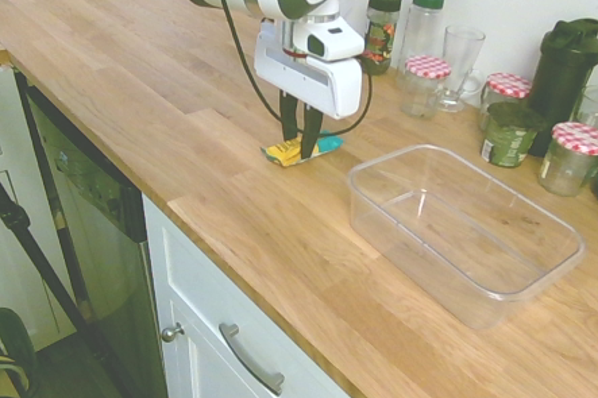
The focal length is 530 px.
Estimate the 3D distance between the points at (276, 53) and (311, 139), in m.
0.134
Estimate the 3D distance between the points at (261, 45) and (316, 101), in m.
0.138
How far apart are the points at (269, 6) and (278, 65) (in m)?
0.182
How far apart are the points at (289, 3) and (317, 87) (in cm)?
15.2
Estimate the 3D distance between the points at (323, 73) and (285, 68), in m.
0.080
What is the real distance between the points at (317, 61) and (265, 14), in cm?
10.5
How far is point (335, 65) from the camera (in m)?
0.677
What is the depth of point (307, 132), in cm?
78.3
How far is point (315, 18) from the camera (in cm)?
67.7
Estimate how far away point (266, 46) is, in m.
0.782
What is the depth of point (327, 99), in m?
0.713
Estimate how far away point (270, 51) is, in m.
0.780
